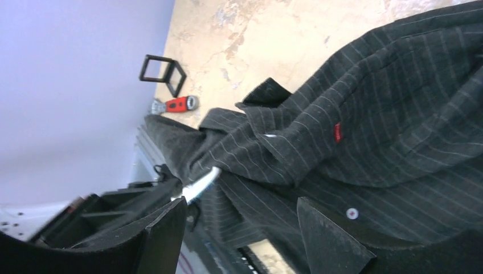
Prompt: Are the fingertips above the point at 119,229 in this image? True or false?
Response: true

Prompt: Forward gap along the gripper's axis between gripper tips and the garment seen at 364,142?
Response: 10.2 centimeters

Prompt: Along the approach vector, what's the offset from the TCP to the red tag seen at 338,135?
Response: 8.9 centimeters

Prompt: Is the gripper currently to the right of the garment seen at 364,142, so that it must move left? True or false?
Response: false

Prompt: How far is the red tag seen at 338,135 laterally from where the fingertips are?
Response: right: 9.0 centimeters

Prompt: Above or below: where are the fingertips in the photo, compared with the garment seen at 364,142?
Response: below

